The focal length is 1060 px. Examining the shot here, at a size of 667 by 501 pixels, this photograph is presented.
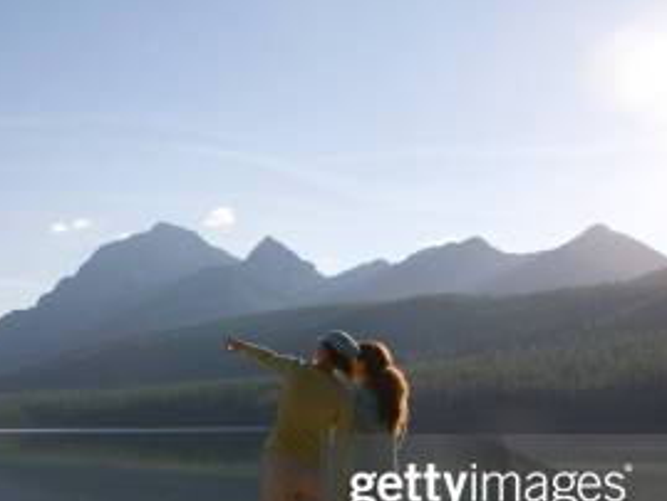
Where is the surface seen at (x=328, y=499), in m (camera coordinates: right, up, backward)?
(-0.07, -3.33, -14.06)

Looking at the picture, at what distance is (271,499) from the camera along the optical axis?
43.4 feet

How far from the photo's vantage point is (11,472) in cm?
7059

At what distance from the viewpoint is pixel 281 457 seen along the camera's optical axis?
1315 centimetres

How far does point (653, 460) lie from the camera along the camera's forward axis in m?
68.2

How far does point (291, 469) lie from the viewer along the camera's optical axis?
13.2m

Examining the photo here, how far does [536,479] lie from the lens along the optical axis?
190ft

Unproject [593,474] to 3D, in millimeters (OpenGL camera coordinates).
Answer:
(13008, -11435, -55276)

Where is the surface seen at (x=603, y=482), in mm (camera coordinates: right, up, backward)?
(12295, -10753, -50354)

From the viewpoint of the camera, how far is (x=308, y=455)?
13.3m

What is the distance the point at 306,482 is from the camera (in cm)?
1321

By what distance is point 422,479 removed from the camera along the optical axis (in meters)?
56.0

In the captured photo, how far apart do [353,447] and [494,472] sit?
52.8 m
